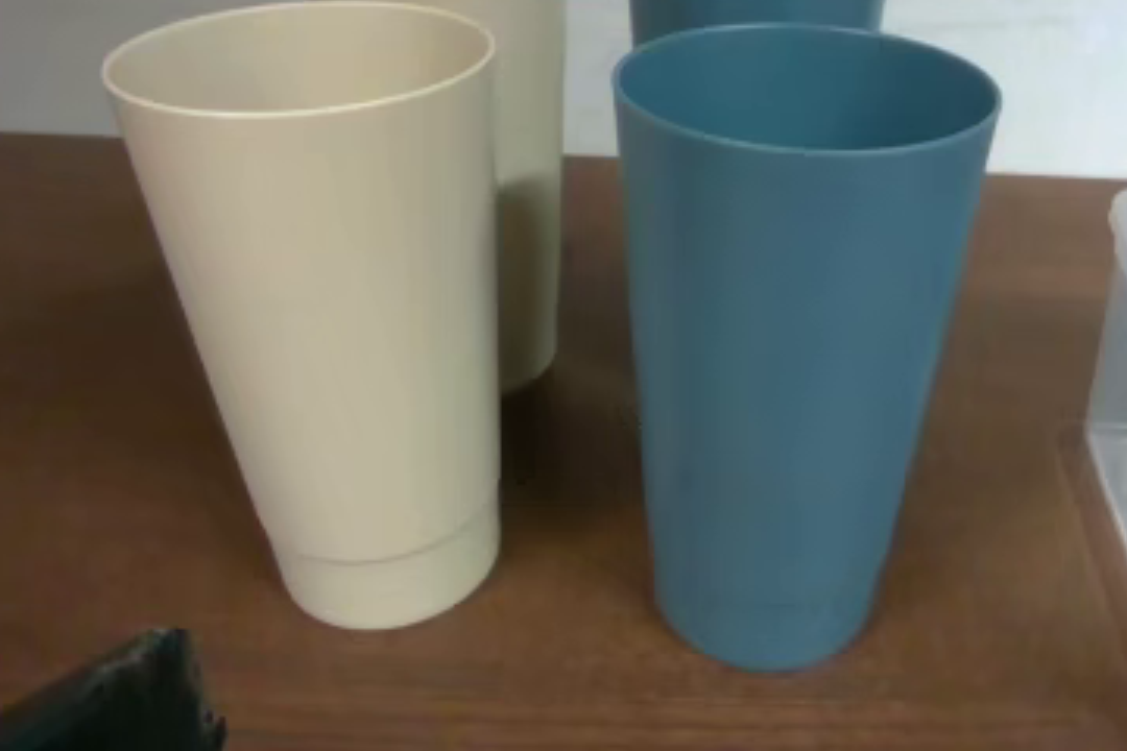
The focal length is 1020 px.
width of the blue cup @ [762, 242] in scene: 7 cm
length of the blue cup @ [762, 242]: 18 cm
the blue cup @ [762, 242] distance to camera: 21 cm
